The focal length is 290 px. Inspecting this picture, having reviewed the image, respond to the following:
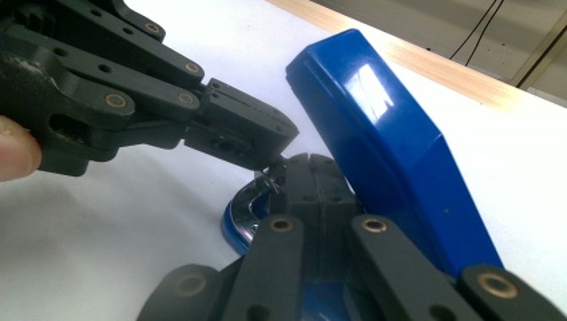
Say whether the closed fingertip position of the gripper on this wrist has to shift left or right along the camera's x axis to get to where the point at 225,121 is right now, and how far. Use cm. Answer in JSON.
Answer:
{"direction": "left", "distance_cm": 2.9}

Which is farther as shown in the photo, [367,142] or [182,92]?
[182,92]

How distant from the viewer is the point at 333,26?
1.154 feet

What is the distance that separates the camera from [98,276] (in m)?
0.122

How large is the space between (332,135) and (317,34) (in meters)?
0.242

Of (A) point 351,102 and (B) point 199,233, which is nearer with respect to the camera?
(A) point 351,102

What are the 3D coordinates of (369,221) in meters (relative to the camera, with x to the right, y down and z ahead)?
(0.019, 0.013, 0.062)

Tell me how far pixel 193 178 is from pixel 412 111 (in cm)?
12.1

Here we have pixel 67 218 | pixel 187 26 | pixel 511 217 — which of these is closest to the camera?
pixel 67 218

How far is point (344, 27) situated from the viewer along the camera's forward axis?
350mm

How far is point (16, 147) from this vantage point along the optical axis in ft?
0.228

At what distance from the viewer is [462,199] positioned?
0.248ft

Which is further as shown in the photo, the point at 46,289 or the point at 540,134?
the point at 540,134

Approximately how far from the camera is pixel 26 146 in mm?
71

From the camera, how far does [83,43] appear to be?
97mm

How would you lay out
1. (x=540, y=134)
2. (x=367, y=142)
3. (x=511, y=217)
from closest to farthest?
(x=367, y=142), (x=511, y=217), (x=540, y=134)

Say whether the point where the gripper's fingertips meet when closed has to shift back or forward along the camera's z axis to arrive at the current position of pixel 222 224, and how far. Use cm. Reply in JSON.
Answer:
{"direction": "forward", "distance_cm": 2.7}

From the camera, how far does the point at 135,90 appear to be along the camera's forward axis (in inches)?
3.23

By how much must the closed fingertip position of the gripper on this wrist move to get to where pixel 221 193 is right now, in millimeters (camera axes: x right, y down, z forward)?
(-42, 11, 42)

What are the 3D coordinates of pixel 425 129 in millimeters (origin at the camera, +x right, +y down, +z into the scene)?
(37, -8, 75)

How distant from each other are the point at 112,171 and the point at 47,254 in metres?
0.049

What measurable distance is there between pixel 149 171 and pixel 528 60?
1.353 metres

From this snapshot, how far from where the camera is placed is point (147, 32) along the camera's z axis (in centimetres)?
10.8

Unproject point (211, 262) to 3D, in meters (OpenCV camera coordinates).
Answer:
(-0.032, 0.046, 0.130)

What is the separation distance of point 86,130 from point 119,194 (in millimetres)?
84

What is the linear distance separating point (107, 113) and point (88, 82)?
0.011 meters

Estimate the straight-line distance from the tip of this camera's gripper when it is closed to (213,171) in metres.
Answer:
0.070
